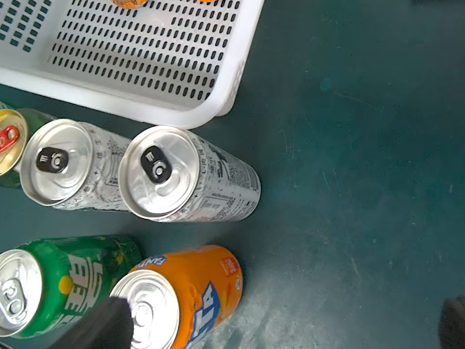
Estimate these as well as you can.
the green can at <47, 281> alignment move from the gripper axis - 0.17 m left, then 0.10 m down
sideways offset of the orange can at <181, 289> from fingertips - 0.07 m left
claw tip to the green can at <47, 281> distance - 0.22 m
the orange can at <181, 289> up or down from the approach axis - down
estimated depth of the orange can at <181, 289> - 0.22 m
